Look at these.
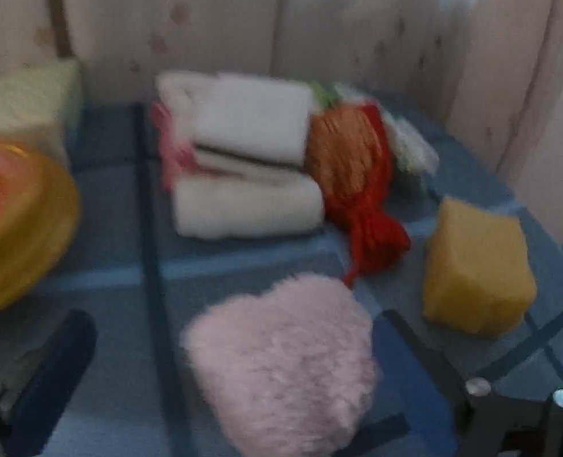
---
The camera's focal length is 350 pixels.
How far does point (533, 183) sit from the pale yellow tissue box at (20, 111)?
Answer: 59.9 cm or so.
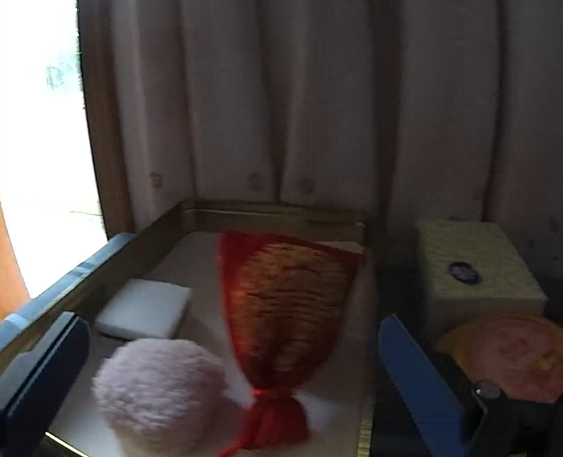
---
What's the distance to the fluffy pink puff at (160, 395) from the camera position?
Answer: The fluffy pink puff at (160, 395) sits about 14.9 cm away.
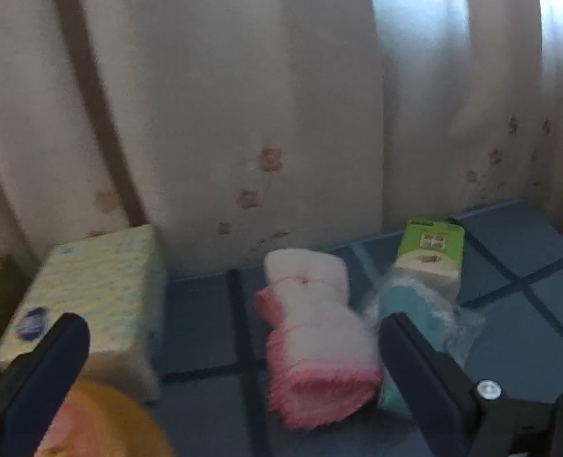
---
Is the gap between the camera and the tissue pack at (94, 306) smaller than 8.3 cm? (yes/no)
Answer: no
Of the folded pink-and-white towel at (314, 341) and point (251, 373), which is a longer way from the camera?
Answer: Point (251, 373) is the farther one.
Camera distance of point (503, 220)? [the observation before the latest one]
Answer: Roughly 30.7 cm.
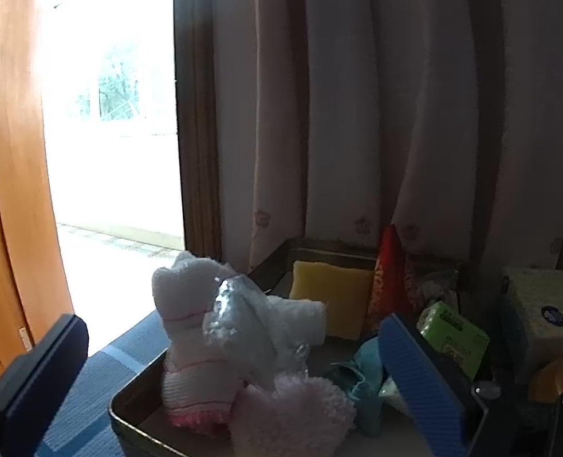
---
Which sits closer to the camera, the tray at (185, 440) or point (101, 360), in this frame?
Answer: The tray at (185, 440) is nearer.
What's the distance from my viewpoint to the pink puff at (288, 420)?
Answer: Depth: 16.0 cm.
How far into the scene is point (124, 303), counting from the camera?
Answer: Roughly 152.4 cm from the viewpoint.
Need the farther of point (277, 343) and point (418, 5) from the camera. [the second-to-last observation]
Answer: That's point (418, 5).
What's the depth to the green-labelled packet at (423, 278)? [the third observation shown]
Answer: It's roughly 22.1 cm from the lens.
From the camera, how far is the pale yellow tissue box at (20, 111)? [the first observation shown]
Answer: It's 16.4 cm away.
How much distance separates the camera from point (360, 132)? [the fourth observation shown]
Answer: Roughly 31.4 cm.
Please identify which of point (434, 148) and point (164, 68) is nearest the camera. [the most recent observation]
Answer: Point (434, 148), I think.
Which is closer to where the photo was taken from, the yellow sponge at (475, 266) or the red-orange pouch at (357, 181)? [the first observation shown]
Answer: Pretty sure it's the yellow sponge.
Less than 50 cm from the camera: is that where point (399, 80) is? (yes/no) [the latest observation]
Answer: yes
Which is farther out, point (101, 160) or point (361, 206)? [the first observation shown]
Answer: I'd go with point (101, 160).
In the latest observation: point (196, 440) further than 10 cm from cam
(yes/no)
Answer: yes
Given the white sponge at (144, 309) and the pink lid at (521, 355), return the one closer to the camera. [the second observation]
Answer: The pink lid sits closer.
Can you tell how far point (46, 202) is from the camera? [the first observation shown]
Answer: Maybe 12.2 cm.
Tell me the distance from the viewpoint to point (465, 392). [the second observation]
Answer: It's roughly 6.8 cm from the lens.
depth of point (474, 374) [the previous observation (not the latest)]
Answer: About 17.2 cm.
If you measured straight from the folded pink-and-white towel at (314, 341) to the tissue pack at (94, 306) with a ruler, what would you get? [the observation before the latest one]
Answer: roughly 12.4 cm
